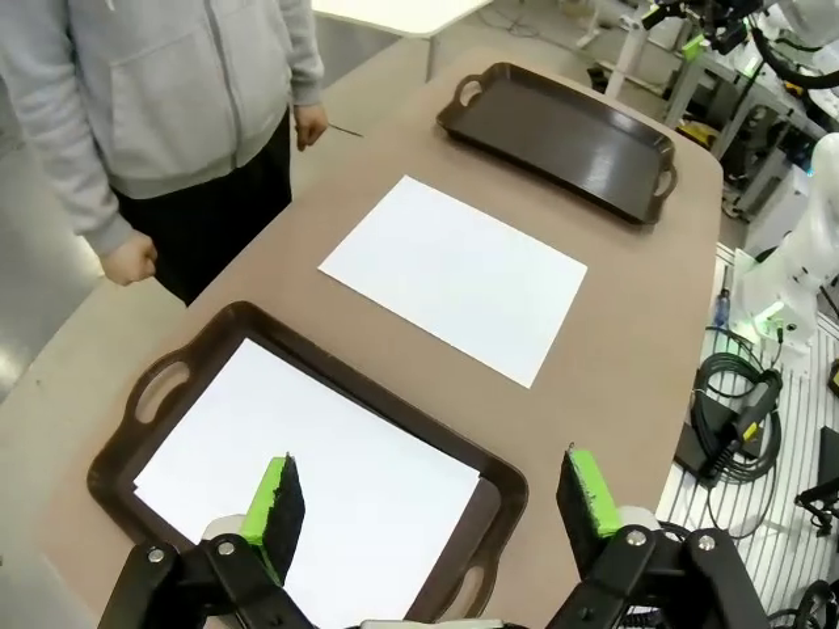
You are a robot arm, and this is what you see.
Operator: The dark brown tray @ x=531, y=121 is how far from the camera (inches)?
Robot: ~30.8 in
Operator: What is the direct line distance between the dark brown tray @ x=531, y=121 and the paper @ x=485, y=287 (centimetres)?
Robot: ~39.4 cm
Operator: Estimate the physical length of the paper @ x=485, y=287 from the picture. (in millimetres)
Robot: ~296 mm
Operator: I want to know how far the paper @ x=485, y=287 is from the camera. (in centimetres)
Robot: ~59.2 cm
